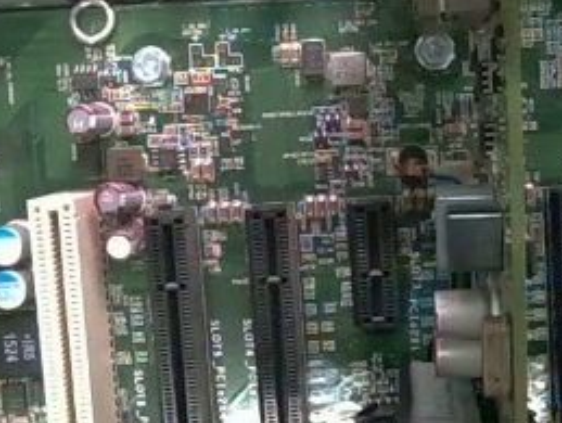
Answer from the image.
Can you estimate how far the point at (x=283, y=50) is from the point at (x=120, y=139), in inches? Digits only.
1.5
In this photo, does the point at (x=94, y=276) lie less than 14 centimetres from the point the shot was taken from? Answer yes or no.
No.
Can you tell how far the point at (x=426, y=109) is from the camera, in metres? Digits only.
0.175
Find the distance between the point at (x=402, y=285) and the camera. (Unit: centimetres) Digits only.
17.9
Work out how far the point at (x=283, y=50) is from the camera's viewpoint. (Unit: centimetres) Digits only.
17.7
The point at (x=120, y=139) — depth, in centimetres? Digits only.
18.3
